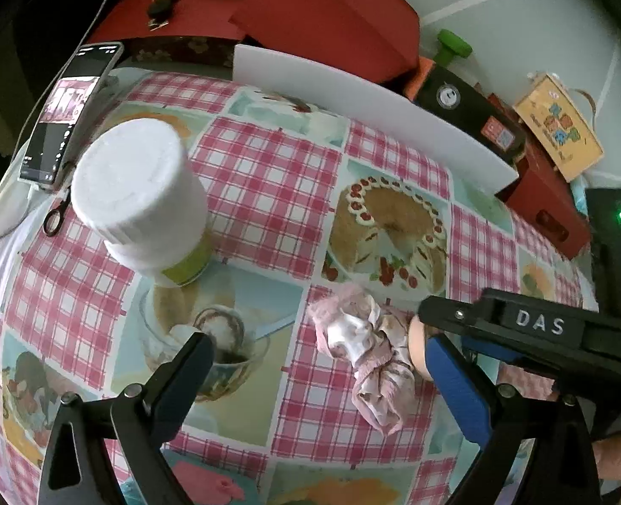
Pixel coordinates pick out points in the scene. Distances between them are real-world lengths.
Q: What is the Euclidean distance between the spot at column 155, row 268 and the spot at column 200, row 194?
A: Roughly 40mm.
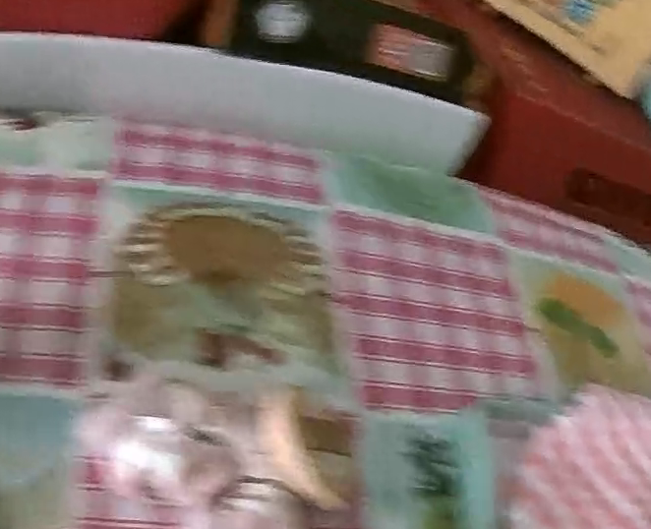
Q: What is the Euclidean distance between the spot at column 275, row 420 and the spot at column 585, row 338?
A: Roughly 243mm.
